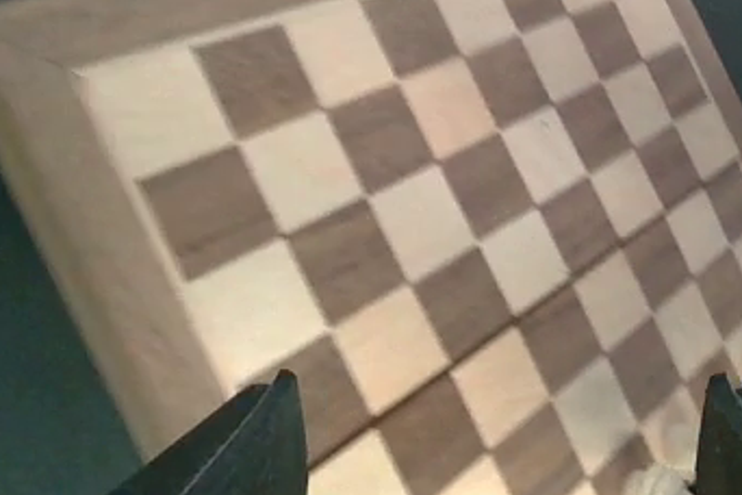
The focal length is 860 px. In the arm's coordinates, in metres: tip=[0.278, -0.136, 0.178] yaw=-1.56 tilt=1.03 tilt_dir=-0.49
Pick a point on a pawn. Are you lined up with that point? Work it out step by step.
Pawn: pixel (654, 491)
Spot straight below the gripper: (100, 461)
Error right in the image ≈ 0.179 m
Error up in the image ≈ -0.004 m
Image right, in the arm's axes = (cos(yaw), sin(yaw)) = (cos(-1.56), sin(-1.56)) = (0.011, -1.000)
Image up, in the arm's axes = (-sin(yaw), cos(yaw)) = (1.000, 0.011)
Move = error right × image right + error up × image up = 0.179 × (0.011, -1.000) + (-0.004) × (1.000, 0.011) = (-0.002, -0.179) m
Goal = tip + move = (0.278, -0.136) + (-0.002, -0.179) = (0.276, -0.315) m
Distance to move = √((-0.002)² + (-0.179)²) = 0.179 m
Lined up (within 0.02 m)? 0.179 ≥ 0.02, so no
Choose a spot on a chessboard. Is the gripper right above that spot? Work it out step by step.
Chessboard: pixel (432, 163)
Spot straight below the gripper: (100, 461)
Error right in the image ≈ 0.081 m
Error up in the image ≈ 0.095 m
Image right, in the arm's axes = (cos(yaw), sin(yaw)) = (cos(-1.56), sin(-1.56)) = (0.011, -1.000)
Image up, in the arm's axes = (-sin(yaw), cos(yaw)) = (1.000, 0.011)
Move = error right × image right + error up × image up = 0.081 × (0.011, -1.000) + 0.095 × (1.000, 0.011) = (0.096, -0.080) m
Goal = tip + move = (0.278, -0.136) + (0.096, -0.080) = (0.374, -0.216) m
Distance to move = √(0.096² + (-0.080)²) = 0.125 m
Lined up (within 0.02 m)? 0.125 ≥ 0.02, so no
